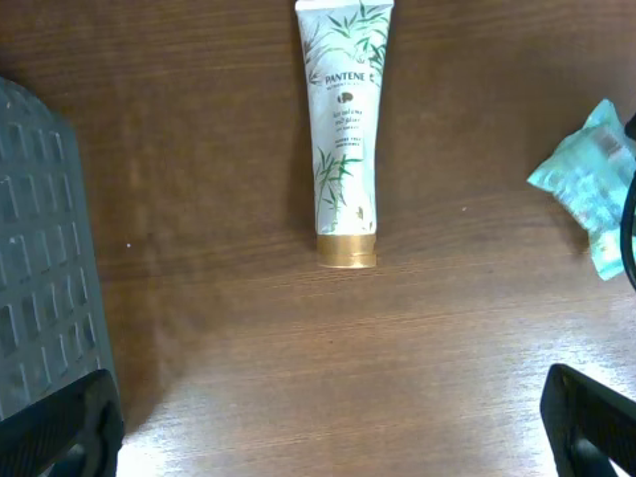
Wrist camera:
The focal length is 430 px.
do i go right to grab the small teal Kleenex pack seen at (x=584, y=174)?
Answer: Yes
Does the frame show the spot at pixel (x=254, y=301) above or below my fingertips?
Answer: In the frame, the spot at pixel (x=254, y=301) is above the fingertips.
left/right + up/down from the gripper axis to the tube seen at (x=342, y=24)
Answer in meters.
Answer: Aligning the claw with the tube seen at (x=342, y=24) in the gripper's frame takes 0.006m to the right and 0.076m up.
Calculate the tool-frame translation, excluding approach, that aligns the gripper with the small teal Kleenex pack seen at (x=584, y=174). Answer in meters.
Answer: It's 0.202m to the right and 0.032m down in the gripper's frame.
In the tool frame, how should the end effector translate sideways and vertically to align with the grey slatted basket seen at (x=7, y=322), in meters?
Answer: In gripper coordinates, pointing the fingers straight at the grey slatted basket seen at (x=7, y=322) calls for a shift of 0.186m to the left and 0.077m down.
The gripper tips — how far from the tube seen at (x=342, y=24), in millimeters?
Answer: Something like 311mm.
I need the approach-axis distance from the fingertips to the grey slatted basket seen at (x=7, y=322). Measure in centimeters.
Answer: Roughly 12.6cm.
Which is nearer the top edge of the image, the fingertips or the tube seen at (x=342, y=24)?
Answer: The tube seen at (x=342, y=24) is closer to the top edge than the fingertips.
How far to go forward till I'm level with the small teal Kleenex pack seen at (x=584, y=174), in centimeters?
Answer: Approximately 26.2cm.
